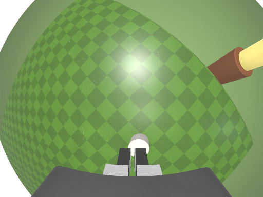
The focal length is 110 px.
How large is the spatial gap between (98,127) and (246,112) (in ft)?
5.107

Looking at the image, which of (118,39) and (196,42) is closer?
(118,39)

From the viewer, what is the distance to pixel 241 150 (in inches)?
7.46

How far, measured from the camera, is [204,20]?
92.6 centimetres

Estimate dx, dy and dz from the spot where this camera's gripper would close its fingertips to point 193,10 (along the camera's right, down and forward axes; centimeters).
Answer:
(77.6, -117.2, 81.0)

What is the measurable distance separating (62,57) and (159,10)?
1.284 meters

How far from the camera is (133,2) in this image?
1042 mm

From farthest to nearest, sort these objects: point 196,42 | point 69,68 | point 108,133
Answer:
point 196,42, point 69,68, point 108,133

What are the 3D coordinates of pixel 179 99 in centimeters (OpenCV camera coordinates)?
(10.2, 0.3, 22.4)

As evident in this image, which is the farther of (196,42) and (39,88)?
(196,42)

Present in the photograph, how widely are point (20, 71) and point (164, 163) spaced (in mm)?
612

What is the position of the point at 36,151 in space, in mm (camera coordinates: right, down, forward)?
(-342, 192, 268)

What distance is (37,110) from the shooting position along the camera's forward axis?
0.271 m

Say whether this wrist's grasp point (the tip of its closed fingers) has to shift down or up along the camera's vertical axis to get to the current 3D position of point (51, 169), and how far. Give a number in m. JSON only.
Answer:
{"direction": "down", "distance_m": 0.171}

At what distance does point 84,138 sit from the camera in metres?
0.245

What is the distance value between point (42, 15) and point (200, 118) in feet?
9.207

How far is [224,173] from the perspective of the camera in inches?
7.58

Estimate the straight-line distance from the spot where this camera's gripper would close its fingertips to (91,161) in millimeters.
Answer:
171

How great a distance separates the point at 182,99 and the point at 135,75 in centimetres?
11.5

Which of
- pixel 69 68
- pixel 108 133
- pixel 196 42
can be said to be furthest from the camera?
pixel 196 42

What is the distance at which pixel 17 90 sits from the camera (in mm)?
297

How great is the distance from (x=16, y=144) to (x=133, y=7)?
5.291 ft

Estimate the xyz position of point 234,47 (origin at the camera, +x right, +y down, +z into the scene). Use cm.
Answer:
(129.1, -63.7, 86.2)

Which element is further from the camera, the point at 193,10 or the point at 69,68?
the point at 193,10

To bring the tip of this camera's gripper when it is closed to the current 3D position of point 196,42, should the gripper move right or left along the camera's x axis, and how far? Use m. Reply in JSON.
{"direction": "right", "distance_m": 0.686}

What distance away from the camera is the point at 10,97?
0.305 m

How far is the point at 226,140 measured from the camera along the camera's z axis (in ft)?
0.659
